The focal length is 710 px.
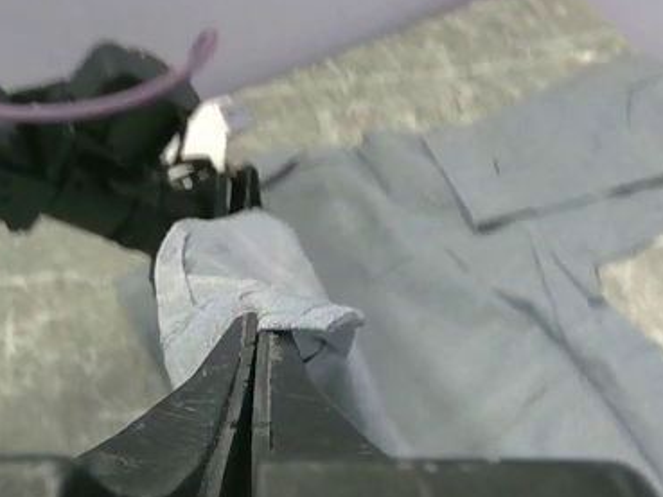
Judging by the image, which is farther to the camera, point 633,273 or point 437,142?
point 437,142

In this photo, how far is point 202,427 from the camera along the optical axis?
0.086m

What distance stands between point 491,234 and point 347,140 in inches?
6.89

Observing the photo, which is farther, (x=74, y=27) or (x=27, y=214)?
(x=74, y=27)

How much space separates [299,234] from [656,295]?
0.944ft

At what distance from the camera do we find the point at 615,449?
0.491 meters

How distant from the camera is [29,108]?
37.9cm

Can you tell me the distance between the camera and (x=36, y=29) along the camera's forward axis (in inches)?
25.07

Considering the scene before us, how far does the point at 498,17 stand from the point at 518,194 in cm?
24.9

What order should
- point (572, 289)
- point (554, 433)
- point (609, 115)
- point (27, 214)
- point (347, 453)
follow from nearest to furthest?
point (347, 453), point (27, 214), point (554, 433), point (572, 289), point (609, 115)

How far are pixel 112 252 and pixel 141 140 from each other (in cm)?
26.8

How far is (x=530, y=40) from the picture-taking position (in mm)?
734

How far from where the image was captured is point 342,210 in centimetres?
61.7

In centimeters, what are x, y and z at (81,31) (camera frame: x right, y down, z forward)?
(-23.8, -20.7, 65.5)

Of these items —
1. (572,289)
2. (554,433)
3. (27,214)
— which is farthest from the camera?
(572,289)

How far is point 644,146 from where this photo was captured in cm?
62.3

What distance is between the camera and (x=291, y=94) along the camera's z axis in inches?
29.33

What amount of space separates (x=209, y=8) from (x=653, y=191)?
0.440 meters

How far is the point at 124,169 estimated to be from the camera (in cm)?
43.0

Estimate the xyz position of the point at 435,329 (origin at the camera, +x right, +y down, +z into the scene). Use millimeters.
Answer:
(81, 63, 561)

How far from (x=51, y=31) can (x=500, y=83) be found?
43.5cm

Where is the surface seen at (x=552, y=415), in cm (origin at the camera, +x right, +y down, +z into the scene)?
(15.6, 11.8, 51.1)

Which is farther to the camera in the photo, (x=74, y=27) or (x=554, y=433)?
(x=74, y=27)
